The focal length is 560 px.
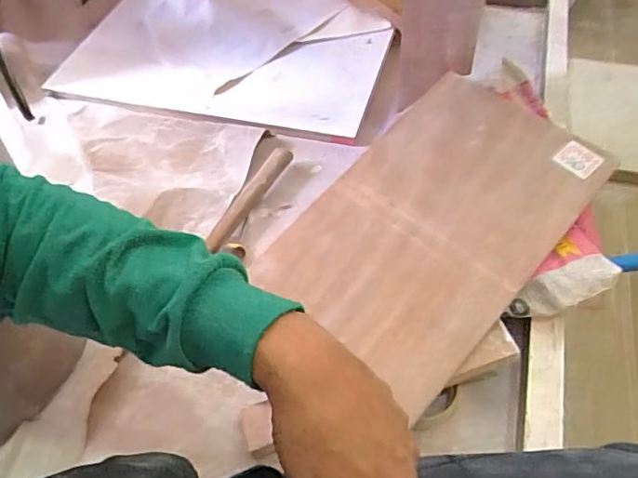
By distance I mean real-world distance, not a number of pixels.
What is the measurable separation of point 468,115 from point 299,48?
1.531 ft

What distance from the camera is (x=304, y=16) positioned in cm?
114.4

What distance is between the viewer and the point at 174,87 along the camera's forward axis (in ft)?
3.29

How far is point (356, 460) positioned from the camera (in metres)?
0.30

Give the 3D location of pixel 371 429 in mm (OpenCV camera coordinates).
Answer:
(29, 105, 306)

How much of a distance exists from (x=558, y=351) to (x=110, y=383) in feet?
1.63

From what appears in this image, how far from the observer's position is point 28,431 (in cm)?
58.8

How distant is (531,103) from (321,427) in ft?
1.97

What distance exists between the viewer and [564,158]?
2.251ft

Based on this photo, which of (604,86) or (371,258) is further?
(604,86)

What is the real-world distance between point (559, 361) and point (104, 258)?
0.49 m

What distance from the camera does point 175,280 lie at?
0.32 meters

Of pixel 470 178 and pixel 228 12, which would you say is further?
pixel 228 12

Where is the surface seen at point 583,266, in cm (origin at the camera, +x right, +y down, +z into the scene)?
(29.4, 3.0, 61.8)

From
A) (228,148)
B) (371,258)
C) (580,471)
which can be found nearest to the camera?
(580,471)

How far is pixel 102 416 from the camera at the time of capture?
0.60m

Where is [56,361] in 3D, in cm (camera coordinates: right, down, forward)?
(-28.9, 13.5, 61.2)

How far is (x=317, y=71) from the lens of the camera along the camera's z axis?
1.05 meters

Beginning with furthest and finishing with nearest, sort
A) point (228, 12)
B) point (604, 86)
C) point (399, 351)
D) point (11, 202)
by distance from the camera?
point (604, 86), point (228, 12), point (399, 351), point (11, 202)

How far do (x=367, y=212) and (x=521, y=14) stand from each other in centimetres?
86.7

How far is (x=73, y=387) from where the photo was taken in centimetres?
60.8

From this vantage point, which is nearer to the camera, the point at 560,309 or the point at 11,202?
the point at 11,202

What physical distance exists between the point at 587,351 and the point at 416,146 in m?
0.61
